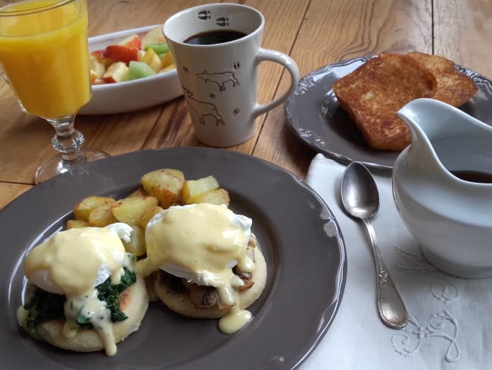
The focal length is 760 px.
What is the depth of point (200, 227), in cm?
50.9
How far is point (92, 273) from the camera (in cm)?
49.3
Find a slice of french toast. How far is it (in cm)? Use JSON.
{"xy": [384, 97], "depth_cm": 66.5}
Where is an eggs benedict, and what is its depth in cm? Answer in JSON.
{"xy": [84, 290], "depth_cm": 49.3}
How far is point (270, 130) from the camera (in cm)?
66.7
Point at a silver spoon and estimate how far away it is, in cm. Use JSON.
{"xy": [365, 209], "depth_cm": 56.7}
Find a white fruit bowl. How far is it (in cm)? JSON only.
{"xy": [132, 88], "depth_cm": 66.2}
